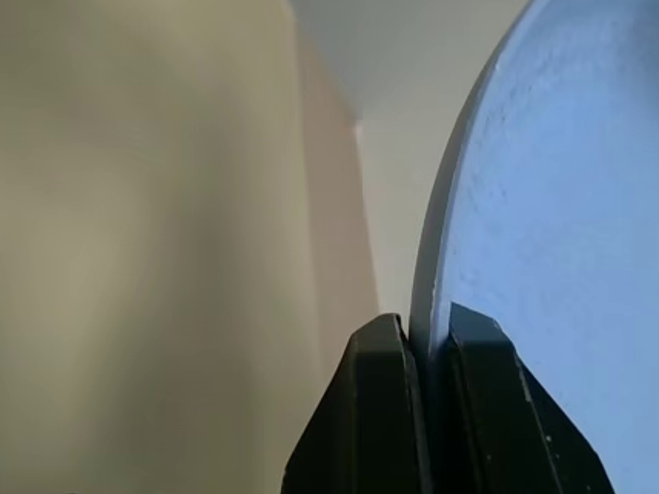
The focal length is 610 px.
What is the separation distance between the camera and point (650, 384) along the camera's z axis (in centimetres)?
13.7

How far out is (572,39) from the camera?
0.436ft

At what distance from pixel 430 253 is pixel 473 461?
1.23 inches

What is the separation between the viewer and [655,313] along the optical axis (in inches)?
5.64

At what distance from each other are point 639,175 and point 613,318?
0.04 meters

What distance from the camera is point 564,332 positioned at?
0.411ft

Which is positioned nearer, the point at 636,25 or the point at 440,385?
the point at 440,385

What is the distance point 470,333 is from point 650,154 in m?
0.10

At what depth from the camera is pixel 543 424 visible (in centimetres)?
6.6

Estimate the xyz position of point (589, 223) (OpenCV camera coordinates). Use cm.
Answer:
(6.0, -0.5, 13.7)

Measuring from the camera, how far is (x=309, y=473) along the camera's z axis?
0.211 ft

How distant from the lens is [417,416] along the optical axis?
0.07 meters

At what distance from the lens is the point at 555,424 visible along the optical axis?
6.6 cm

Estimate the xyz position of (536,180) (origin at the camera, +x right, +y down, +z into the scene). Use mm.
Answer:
(44, -14, 129)

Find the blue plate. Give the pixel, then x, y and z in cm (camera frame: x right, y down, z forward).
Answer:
[639,309], at (7.4, 1.5, 14.1)

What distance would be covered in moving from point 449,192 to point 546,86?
60 millimetres

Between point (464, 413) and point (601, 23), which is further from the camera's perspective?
point (601, 23)
